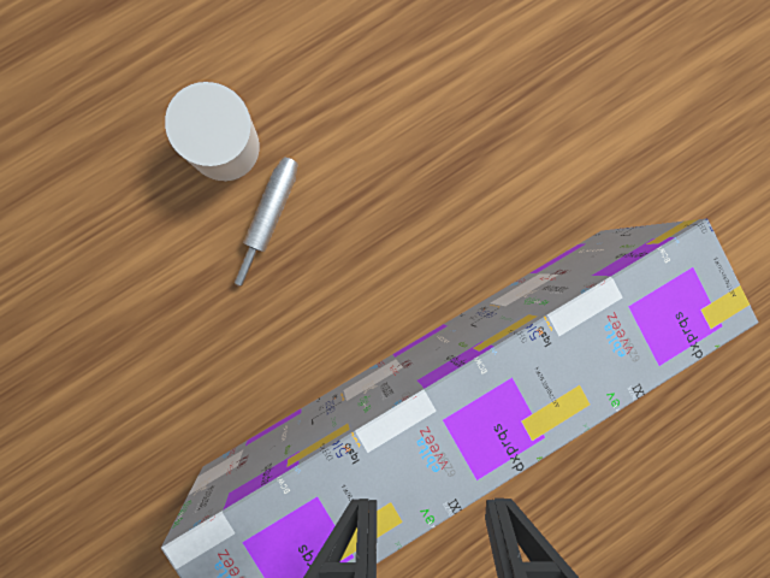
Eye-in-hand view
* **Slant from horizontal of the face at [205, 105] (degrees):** 0
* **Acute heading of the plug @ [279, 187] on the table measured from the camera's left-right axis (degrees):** 67
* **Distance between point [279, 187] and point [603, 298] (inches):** 5.4
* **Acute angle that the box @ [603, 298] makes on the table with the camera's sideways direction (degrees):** 30
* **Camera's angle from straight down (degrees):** 8
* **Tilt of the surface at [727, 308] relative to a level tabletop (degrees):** 0
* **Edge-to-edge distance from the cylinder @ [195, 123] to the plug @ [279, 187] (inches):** 0.4
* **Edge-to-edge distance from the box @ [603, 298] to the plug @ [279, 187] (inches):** 2.4
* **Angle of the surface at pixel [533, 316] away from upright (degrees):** 1
